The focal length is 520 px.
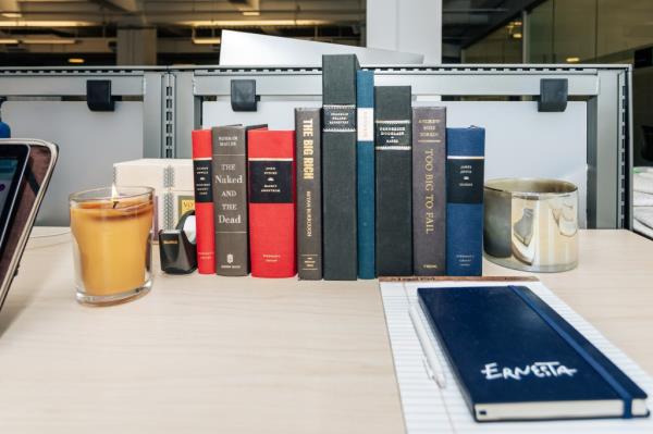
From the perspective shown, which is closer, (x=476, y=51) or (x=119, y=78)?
(x=119, y=78)

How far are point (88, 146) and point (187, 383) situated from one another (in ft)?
3.18

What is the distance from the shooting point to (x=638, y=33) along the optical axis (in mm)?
3471

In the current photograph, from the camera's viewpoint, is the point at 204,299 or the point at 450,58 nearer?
the point at 204,299

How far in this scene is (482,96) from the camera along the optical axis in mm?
1177

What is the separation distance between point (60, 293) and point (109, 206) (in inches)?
6.3

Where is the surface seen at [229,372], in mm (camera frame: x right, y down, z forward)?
(-92, 146, 492)

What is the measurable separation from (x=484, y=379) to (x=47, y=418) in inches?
14.0

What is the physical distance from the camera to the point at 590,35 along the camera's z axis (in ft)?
13.5

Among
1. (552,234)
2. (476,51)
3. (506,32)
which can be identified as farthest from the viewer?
(476,51)

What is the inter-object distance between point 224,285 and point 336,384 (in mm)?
341

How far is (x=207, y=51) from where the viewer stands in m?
9.75

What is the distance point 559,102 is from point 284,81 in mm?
611

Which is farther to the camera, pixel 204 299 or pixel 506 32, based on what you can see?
pixel 506 32

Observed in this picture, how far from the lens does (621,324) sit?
602 mm

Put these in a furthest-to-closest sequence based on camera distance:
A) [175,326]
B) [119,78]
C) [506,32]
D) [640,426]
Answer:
[506,32] > [119,78] > [175,326] > [640,426]

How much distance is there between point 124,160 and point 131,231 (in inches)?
25.1

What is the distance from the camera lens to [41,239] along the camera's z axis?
1051 mm

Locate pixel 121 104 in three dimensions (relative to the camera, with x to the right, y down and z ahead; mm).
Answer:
(-489, -267, 1246)

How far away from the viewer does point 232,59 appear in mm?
1249

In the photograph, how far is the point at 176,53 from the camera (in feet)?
32.8

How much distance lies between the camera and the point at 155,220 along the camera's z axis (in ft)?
3.21

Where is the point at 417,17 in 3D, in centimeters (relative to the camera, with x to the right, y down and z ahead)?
(37, -81, 213)
